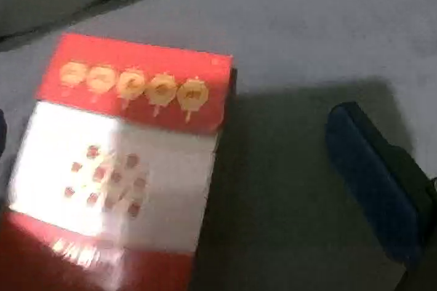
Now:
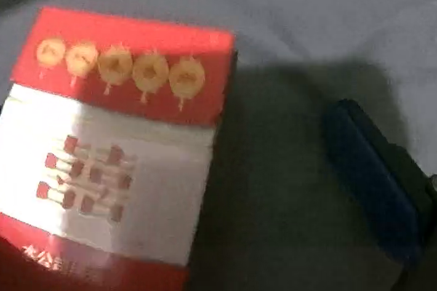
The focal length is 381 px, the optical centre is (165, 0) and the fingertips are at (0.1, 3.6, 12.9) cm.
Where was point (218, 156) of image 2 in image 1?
[221, 161]
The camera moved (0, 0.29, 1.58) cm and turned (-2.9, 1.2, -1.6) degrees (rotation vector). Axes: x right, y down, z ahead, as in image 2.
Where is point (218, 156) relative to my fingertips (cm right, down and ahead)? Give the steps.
Match in image 1: (221, 161)
Lens distortion: too large to triangulate
Estimated depth ~ 9.8 cm
Right of the camera ~ 1.5 cm
Down from the camera ~ 4.3 cm
Offset = (right, down, depth) - fingertips = (1.5, 4.3, 9.8) - (0.1, 3.6, 12.9) = (1.4, 0.7, -3.1) cm
Between the fingers? maybe
